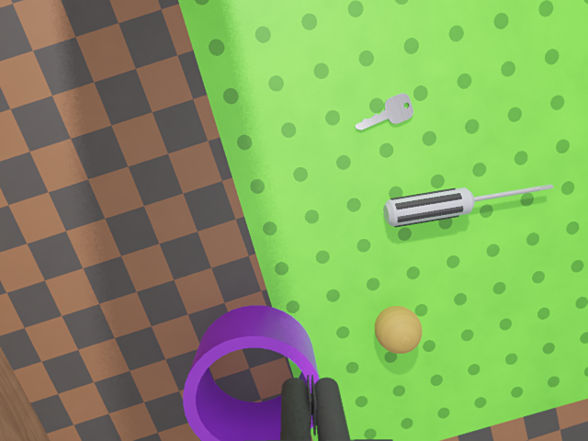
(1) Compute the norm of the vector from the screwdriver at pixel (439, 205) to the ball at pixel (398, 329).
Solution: Roughly 9.2 cm.
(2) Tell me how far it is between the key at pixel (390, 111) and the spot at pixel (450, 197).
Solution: Roughly 7.4 cm.
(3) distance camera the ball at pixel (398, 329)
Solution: Roughly 26.3 cm.
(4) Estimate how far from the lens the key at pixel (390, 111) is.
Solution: Roughly 26.2 cm.
